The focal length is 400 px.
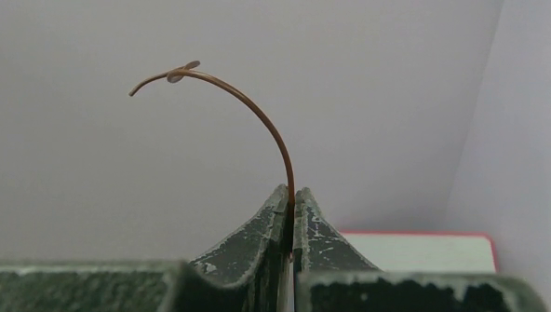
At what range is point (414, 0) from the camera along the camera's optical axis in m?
0.76

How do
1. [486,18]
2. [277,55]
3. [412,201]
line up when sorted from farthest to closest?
[412,201] > [486,18] > [277,55]

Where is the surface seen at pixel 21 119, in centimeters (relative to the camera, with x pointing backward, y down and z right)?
(-61.2, -5.3, -36.6)

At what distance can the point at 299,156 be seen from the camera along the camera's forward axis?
0.82 m

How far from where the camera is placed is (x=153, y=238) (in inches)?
30.66

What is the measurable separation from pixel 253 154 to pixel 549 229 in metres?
0.64

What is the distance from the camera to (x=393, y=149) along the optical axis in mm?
903

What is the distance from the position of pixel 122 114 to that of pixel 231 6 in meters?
0.24

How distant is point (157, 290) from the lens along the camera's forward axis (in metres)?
0.03

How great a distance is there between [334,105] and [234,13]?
27.0 cm

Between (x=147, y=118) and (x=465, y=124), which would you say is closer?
(x=147, y=118)

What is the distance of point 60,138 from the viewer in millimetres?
644

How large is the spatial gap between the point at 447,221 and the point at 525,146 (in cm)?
32.1

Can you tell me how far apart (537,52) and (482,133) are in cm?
22.4

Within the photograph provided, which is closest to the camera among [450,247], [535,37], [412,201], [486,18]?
[535,37]

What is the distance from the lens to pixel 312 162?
2.755ft

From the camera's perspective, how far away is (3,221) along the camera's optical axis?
0.67 m

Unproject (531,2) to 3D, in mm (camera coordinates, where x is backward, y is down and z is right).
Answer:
(-777, -320, 534)

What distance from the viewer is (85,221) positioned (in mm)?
717

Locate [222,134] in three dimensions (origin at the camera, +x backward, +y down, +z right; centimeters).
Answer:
(-74.0, -3.9, -9.3)

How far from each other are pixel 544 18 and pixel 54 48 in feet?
2.90

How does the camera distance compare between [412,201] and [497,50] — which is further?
[412,201]
